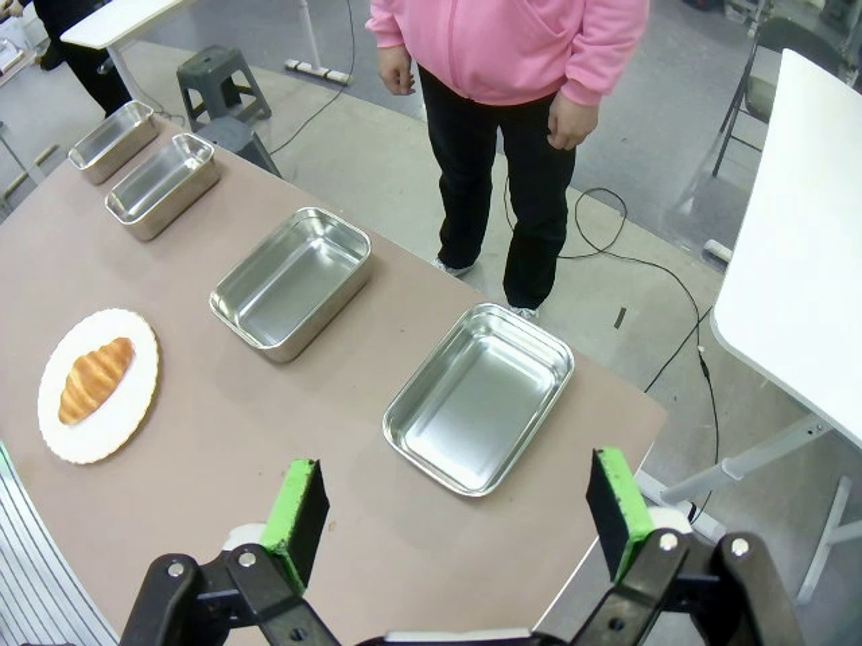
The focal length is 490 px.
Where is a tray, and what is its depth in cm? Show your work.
Location: (474, 404)
Endpoints: (426, 471), (530, 323)
Apparent size = √((530 - 426)² + (471 - 323)²) = 181 px
True size ≈ 18.6 cm
Distance = focal length · true size / apparent size = 490 · 18.6 / 181 = 50.4 cm
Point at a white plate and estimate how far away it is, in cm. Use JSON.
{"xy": [90, 440], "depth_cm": 49.2}
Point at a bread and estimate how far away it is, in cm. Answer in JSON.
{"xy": [97, 373], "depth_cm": 51.9}
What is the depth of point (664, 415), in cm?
49.6
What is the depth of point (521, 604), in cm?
41.2
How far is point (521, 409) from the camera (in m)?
0.513
